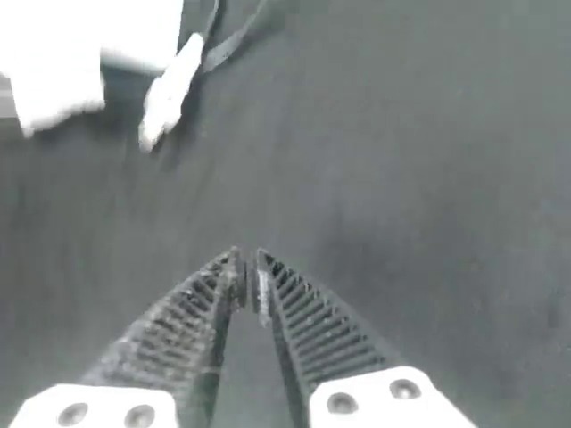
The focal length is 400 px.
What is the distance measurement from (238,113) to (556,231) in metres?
0.203

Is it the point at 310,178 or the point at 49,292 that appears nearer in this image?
the point at 49,292

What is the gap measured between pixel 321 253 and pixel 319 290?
4.30 inches

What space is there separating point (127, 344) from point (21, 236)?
0.135m

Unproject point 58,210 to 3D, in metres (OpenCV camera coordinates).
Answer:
(-0.106, 0.001, 0.195)

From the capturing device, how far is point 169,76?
0.682 feet

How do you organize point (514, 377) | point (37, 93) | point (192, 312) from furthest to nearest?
point (514, 377), point (37, 93), point (192, 312)

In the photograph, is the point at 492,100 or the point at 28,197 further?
the point at 492,100

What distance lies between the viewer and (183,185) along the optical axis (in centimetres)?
20.7

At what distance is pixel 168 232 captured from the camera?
203mm

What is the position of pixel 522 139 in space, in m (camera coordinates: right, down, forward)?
(0.149, -0.042, 0.251)

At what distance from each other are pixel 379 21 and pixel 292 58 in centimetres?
6.0

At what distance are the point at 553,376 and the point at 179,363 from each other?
24.3cm

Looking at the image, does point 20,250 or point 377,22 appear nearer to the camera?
point 20,250

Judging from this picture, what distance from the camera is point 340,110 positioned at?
0.753ft

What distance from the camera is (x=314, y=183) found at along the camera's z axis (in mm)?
221

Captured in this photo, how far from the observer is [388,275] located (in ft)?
0.732

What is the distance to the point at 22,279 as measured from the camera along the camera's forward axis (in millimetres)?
188

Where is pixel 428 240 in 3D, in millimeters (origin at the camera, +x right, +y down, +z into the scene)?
(84, 18, 230)

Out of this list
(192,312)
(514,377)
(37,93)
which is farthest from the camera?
(514,377)

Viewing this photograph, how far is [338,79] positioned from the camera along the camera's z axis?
0.760 ft

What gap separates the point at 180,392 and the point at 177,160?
14.7 cm

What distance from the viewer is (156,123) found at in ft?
0.661
